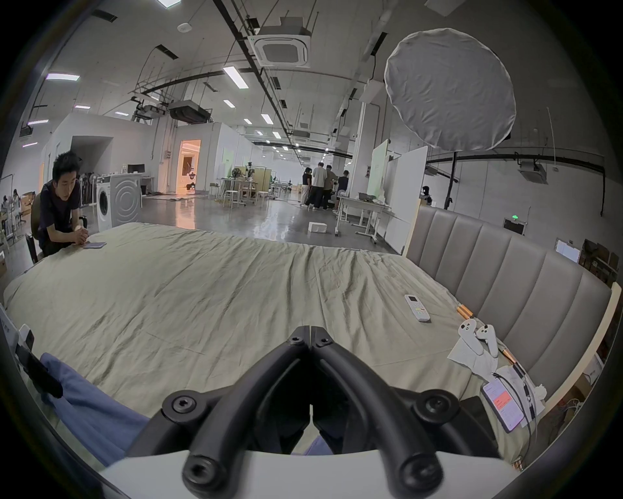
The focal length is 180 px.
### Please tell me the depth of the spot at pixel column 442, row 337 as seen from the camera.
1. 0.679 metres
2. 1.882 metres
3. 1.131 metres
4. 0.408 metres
4

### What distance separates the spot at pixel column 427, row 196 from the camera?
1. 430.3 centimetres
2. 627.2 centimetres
1

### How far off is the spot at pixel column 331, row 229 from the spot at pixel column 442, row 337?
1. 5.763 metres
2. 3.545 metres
2

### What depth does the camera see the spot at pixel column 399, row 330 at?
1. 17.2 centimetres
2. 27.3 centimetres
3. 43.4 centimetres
3

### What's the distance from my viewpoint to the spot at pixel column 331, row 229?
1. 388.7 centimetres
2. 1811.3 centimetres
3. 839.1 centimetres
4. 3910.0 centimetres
1

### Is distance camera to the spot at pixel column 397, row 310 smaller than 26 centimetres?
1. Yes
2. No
2

